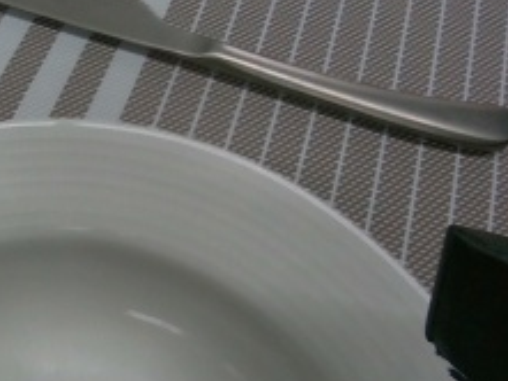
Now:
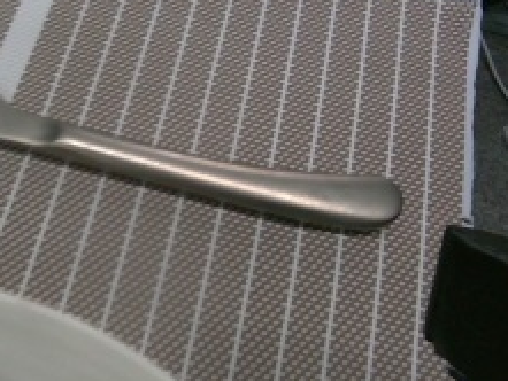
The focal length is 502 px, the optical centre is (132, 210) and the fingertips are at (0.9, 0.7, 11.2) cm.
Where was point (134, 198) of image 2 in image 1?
[272, 109]
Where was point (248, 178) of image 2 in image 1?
[375, 97]
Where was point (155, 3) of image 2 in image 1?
out of view
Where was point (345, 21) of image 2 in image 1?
out of view
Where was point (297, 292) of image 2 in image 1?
[419, 198]
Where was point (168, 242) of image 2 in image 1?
[303, 147]
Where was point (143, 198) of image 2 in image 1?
[280, 109]
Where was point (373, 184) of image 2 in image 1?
[489, 111]
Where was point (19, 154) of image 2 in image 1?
[170, 65]
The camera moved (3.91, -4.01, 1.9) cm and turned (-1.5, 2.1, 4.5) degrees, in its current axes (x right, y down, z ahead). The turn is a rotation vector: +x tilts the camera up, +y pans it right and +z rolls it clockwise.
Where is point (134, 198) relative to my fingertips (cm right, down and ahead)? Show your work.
In image 1: (272, 109)
Lens distortion: small
Without the rotation = (272, 109) rotated by (1.5, -2.1, -4.5) degrees = (244, 86)
Shift in y = 86 − 198 = -112 px
Pixels from centre = 86 − 210 = -124 px
Depth = (focal length × move down − pixels from centre × move ahead) ÷ shift = (502 × (-4.01) − (-124) × 1.9) ÷ (-112) = (-2013.02 − (-235.6)) ÷ (-112) = -1777.42 ÷ (-112) = 15.9 cm
Right of the camera = (x − centre x) × depth ÷ focal length = (134 − 132) × 15.9 ÷ 502 = 0.1 cm
Down from the camera = (y − centre y) × depth ÷ focal length = (198 − 210) × 15.9 ÷ 502 = -0.4 cm
Offset = (right, down, depth) − fingertips = (0.1, -0.4, 15.9) − (0.9, 0.7, 11.2) = (-0.8, -1.1, 4.7) cm
If I closed now, would that point be between the fingertips? no
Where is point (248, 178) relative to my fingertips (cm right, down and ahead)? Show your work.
In image 1: (375, 97)
Lens distortion: small
Without the rotation = (375, 97) rotated by (1.5, -2.1, -4.5) degrees = (344, 67)
Shift in y = 67 − 178 = -111 px
Pixels from centre = 67 − 210 = -143 px
Depth = (focal length × move down − pixels from centre × move ahead) ÷ shift = (502 × (-4.01) − (-143) × 1.9) ÷ (-111) = (-2013.02 − (-271.7)) ÷ (-111) = -1741.32 ÷ (-111) = 15.7 cm
Right of the camera = (x − centre x) × depth ÷ focal length = (248 − 132) × 15.7 ÷ 502 = 3.6 cm
Down from the camera = (y − centre y) × depth ÷ focal length = (178 − 210) × 15.7 ÷ 502 = -1.0 cm
Offset = (right, down, depth) − fingertips = (3.6, -1.0, 15.7) − (0.9, 0.7, 11.2) = (2.7, -1.7, 4.5) cm
If I closed now, would that point be between the fingertips? no
